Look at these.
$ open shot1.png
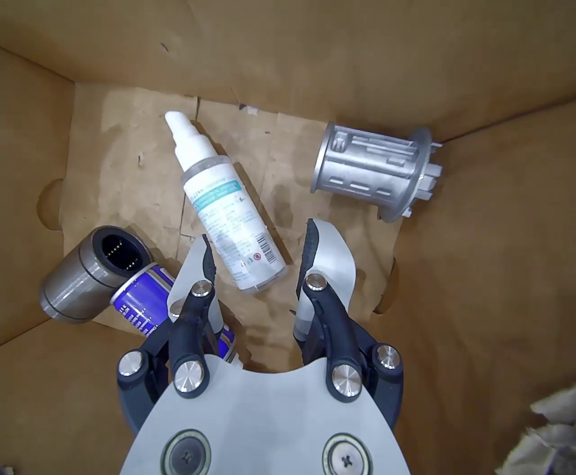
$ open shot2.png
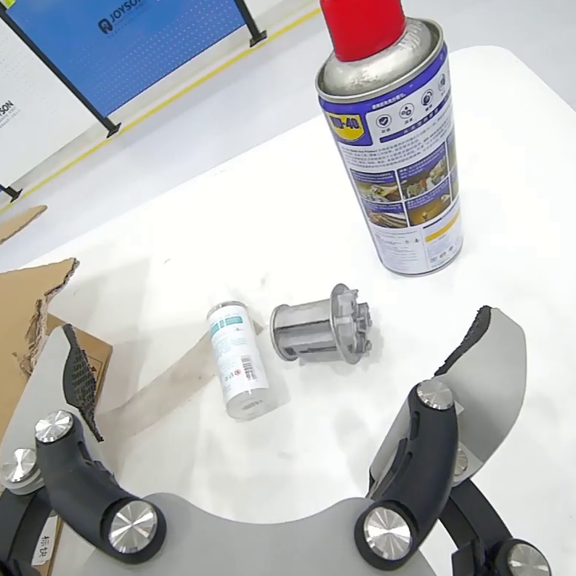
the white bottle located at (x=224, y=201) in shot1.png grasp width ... 0.04 m
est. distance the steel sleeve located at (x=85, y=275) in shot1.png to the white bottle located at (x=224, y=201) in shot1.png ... 0.11 m
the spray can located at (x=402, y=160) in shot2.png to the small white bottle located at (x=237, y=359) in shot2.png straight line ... 0.18 m
